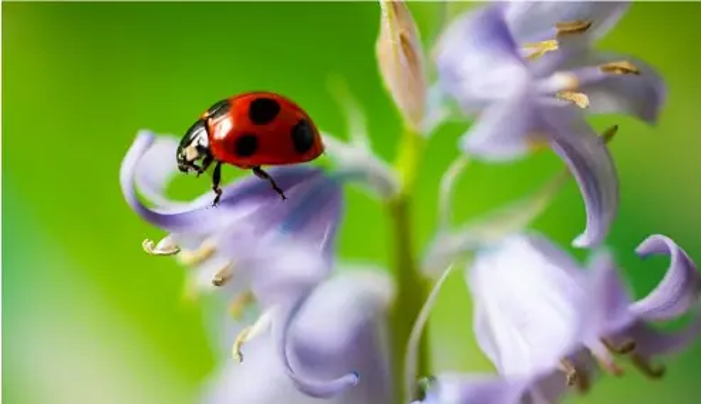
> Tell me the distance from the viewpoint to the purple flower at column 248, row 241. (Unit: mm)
119 mm
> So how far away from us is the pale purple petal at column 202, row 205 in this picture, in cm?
11.8 cm
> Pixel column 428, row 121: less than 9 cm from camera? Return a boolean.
false
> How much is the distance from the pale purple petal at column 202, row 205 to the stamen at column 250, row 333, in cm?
0.7 cm
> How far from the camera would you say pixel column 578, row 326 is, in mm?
115 mm
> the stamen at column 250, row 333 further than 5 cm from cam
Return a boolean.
true
